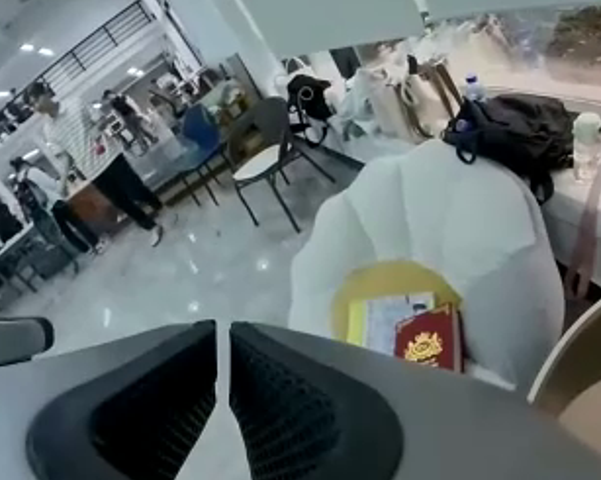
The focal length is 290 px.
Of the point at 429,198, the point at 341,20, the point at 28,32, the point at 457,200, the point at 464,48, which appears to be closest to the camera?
the point at 457,200

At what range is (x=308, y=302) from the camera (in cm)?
111.8

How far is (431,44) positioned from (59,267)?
4.60 meters

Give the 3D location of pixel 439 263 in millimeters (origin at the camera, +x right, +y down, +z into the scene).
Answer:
(420, 78, 912)

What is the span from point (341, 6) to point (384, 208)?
38.53 inches

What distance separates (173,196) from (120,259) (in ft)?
3.06

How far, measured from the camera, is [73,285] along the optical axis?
2.72 metres

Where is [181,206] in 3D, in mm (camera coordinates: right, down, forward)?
(-1225, -322, 2885)

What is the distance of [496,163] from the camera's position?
2.172 ft

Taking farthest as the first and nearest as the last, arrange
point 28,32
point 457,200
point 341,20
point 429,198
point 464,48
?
point 28,32, point 341,20, point 464,48, point 429,198, point 457,200

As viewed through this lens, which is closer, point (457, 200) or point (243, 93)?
point (457, 200)

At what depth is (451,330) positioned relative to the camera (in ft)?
2.32

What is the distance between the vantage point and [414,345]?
756mm

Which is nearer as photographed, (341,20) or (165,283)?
(341,20)

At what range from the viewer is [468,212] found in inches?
28.40

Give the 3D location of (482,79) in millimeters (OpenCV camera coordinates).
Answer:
(659, -512, 900)

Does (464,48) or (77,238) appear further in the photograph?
(77,238)

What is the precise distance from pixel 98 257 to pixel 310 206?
262.6 cm

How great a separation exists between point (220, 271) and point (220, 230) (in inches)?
17.94

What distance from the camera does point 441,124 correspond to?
3.464ft

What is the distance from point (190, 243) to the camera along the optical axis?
225.5 centimetres

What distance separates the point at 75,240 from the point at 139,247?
47.22 inches

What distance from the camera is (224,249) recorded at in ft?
6.51
